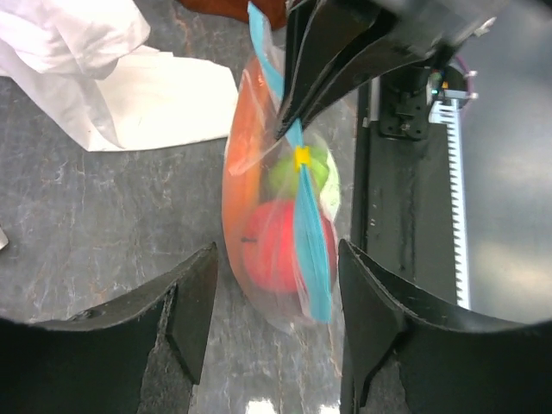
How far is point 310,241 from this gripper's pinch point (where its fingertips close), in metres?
0.036

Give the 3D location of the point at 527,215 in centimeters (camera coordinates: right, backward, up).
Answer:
(32.8, -44.5, -0.9)

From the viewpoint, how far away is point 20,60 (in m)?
0.313

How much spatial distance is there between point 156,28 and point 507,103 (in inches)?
22.17

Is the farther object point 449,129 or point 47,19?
point 449,129

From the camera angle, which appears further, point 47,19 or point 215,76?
point 215,76

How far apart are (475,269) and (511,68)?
1.099 feet

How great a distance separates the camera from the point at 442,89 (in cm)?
51.0

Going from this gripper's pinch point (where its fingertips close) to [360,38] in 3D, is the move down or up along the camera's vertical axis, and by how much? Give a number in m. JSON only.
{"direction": "up", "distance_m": 0.093}

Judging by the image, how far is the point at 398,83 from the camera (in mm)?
481

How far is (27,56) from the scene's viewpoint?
0.869 ft

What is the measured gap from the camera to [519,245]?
431 mm

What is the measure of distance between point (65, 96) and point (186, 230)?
205 mm

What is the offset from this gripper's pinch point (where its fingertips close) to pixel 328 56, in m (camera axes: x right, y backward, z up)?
(0.024, -0.012, 0.091)

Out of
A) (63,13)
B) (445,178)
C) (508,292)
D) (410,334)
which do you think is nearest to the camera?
(410,334)

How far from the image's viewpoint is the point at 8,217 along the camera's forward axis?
0.440m

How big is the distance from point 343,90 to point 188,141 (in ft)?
1.103

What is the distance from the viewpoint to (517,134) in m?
0.486

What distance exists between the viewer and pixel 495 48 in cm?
53.7

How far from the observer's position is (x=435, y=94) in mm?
503

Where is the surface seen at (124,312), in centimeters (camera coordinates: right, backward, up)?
(-3.6, -7.7, -2.4)

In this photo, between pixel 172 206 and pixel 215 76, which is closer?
pixel 172 206

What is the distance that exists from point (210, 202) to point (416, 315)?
396 mm

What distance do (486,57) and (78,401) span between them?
2.152 feet

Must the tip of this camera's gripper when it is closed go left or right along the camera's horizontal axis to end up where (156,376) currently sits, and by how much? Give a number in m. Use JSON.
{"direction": "left", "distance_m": 0.027}

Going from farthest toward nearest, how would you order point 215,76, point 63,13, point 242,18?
point 242,18 > point 215,76 > point 63,13

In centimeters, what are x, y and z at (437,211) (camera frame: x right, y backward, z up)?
(20.6, -44.4, -0.4)
